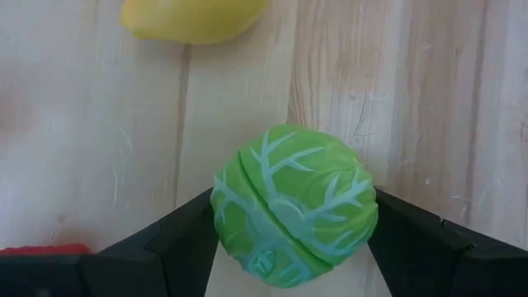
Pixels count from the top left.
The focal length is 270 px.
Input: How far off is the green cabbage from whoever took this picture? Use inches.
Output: 3.0 inches
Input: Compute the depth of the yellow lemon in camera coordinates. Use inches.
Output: 3.5 inches
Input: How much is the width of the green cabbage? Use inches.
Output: 1.9 inches
